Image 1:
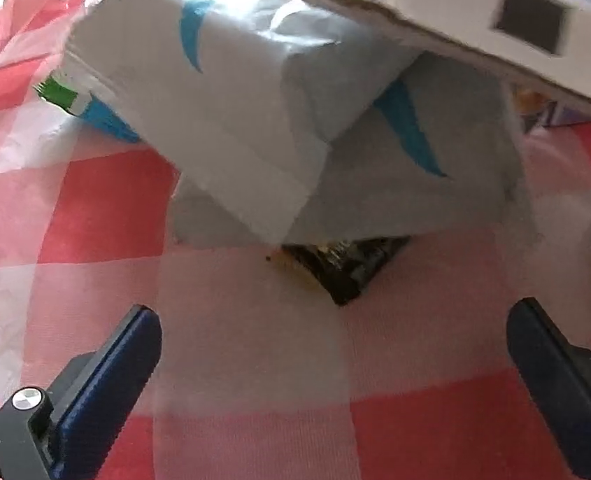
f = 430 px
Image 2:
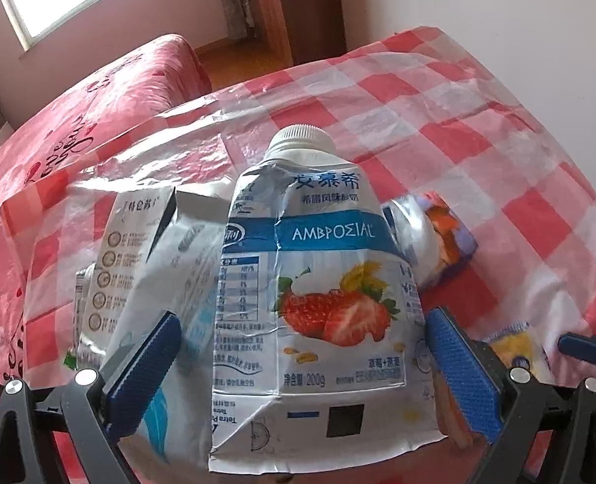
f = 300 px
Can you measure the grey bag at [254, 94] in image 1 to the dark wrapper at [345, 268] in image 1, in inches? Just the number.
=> 2.5
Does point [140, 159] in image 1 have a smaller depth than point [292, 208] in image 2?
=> No.
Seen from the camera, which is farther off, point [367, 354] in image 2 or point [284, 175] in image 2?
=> point [284, 175] in image 2
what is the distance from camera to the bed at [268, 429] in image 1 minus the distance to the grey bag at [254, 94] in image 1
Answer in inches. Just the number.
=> 1.4
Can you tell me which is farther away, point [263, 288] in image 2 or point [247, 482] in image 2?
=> point [247, 482] in image 2
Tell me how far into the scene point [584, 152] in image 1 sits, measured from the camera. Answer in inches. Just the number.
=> 5.8
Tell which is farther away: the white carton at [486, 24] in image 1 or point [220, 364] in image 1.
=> point [220, 364] in image 1
